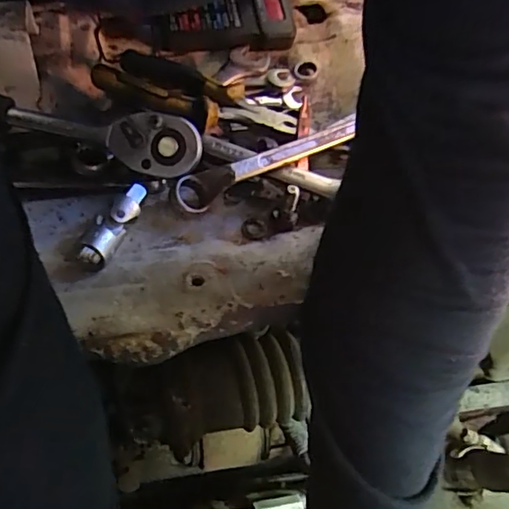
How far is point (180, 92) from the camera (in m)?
0.392
